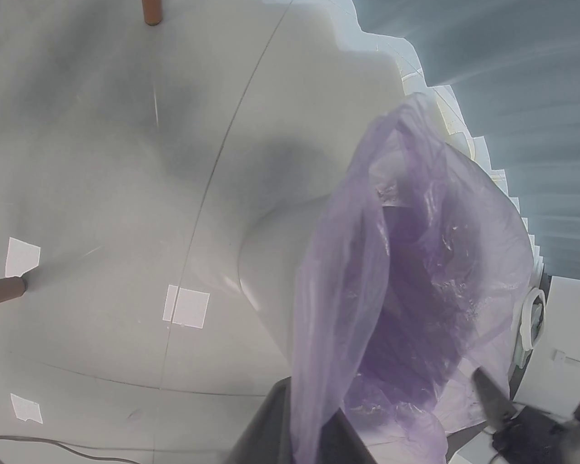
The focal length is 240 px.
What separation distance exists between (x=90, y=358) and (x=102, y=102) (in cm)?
36.1

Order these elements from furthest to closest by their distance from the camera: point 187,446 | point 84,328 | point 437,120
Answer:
1. point 437,120
2. point 187,446
3. point 84,328

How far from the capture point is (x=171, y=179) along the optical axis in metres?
0.303

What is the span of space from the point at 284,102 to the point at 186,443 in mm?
614

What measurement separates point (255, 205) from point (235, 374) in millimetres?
274

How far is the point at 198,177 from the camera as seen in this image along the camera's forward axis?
318 millimetres

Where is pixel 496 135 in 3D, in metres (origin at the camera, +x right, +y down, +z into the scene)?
(0.624, -0.314, 0.552)

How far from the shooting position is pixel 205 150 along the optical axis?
0.320 metres

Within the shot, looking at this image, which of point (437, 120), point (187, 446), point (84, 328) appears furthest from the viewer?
point (437, 120)

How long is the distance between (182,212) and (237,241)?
0.289ft

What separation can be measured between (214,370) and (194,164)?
0.314 m

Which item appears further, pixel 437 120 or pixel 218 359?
pixel 437 120

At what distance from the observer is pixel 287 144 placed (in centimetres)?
36.9

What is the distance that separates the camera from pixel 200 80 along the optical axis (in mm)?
312

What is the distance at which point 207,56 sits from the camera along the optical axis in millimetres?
313

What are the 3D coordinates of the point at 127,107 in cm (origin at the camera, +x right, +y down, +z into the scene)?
(-22.4, -17.9, 27.3)

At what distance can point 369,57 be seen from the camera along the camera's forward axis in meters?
0.439

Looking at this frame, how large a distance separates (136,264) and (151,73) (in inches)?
10.83

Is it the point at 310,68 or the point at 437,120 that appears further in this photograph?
the point at 437,120

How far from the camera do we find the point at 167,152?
0.300 meters

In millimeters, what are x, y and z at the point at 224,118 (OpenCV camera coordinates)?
(-97, -168, 329)

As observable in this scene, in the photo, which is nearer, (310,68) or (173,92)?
(173,92)

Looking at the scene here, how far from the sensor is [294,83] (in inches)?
14.65
